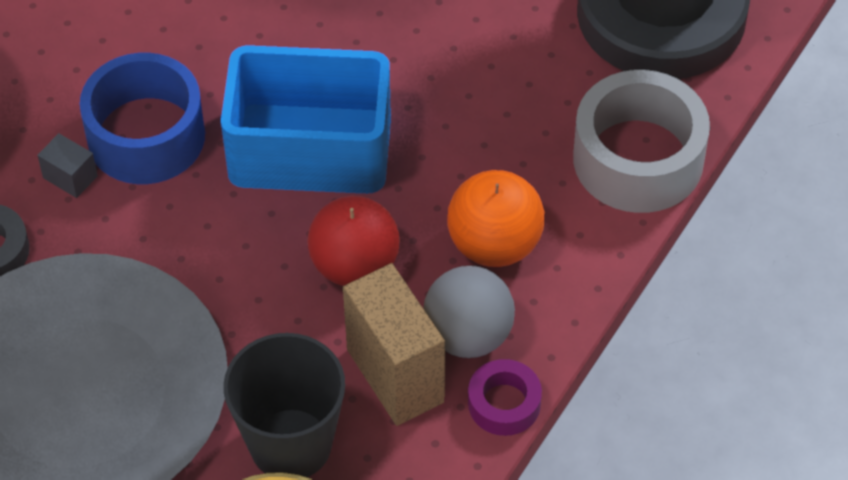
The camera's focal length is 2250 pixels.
Estimate depth: the block at 67,165.
A: 651cm
B: 172cm
C: 335cm
B
In this picture, how far from the camera is point 178,379?
A: 81cm
B: 40cm
C: 331cm
D: 164cm
D
So is the ball at 470,310 further from the camera than 300cm, would you say?
A: No
B: Yes
A
Say the depth of the box at 394,344.
A: 469cm
B: 90cm
C: 270cm
D: 156cm
D
